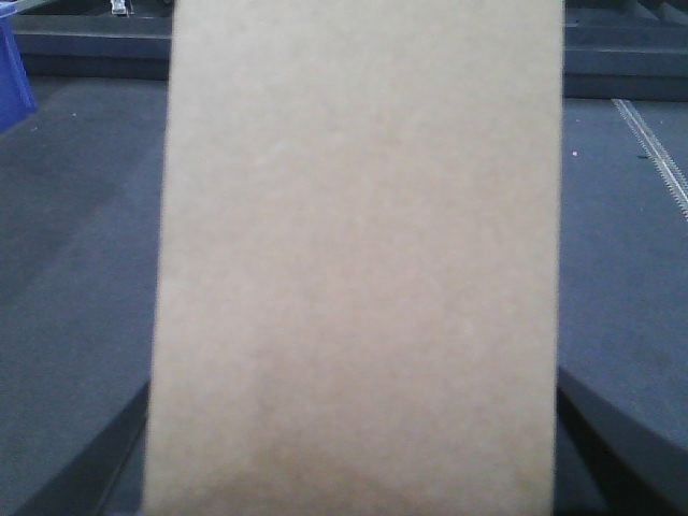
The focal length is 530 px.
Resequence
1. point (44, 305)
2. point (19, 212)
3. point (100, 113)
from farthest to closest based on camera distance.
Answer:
point (100, 113), point (19, 212), point (44, 305)

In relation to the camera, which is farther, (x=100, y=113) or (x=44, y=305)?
(x=100, y=113)

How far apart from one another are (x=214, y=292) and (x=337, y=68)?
0.125 ft

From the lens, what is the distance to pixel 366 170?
0.078 metres

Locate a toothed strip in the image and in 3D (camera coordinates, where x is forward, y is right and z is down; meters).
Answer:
(658,151), at (0.796, 0.468, -0.133)

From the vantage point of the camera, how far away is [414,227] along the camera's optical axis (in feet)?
0.254

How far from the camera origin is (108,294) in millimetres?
550

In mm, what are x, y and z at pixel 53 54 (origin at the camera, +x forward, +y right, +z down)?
(1026, -555, -357)

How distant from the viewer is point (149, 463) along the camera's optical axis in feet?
0.257

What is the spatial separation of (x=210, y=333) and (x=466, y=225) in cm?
4.1

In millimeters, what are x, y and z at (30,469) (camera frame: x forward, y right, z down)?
(384, -225, 165)

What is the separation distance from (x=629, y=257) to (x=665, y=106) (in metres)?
0.499

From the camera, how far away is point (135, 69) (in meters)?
1.051

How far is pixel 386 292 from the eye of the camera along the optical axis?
77mm

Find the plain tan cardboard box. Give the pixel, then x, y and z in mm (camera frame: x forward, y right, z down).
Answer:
[360,215], at (78, 3, -4)

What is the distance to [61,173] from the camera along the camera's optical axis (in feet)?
2.462

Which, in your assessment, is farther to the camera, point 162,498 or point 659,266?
point 659,266

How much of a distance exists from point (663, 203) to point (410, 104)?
0.717m

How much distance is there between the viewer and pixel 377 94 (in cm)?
7.9
